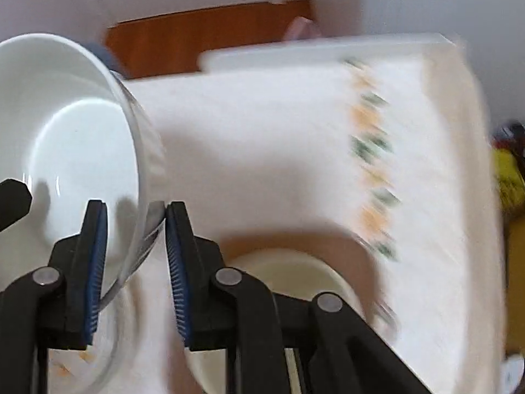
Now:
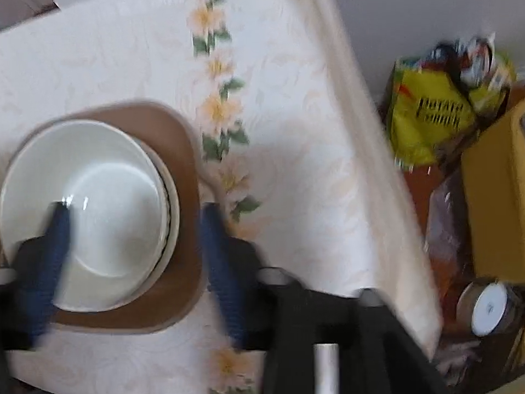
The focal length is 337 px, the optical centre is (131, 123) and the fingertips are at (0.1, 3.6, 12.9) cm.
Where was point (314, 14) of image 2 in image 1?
[463, 137]
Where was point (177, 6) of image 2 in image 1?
[334, 98]
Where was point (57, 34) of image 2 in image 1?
[200, 98]
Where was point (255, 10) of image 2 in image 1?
[409, 119]
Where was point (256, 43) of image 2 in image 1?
[409, 154]
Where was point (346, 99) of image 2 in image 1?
[476, 225]
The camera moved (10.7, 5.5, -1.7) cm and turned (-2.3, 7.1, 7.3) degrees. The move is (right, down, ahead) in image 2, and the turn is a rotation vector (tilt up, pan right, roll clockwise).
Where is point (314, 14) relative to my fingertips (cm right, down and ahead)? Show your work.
Same point in image 1: (463, 137)
Lens distortion: too large to triangulate
Depth ≈ 22.3 cm
Right of the camera ≈ 14.1 cm
Down from the camera ≈ -8.5 cm
From the fingertips = (right, down, depth) − fingertips = (14.1, -8.5, 22.3) − (0.1, 3.6, 12.9) = (14.0, -12.1, 9.4) cm
Would the fingertips close on that exact spot? no
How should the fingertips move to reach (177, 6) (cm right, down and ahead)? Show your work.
Same point in image 1: (334, 98)
Lens distortion: too large to triangulate
Depth ≈ 29.9 cm
Right of the camera ≈ 4.2 cm
Down from the camera ≈ -10.9 cm
From the fingertips = (right, down, depth) − fingertips = (4.2, -10.9, 29.9) − (0.1, 3.6, 12.9) = (4.1, -14.5, 17.0) cm
Would the fingertips close on that exact spot? no
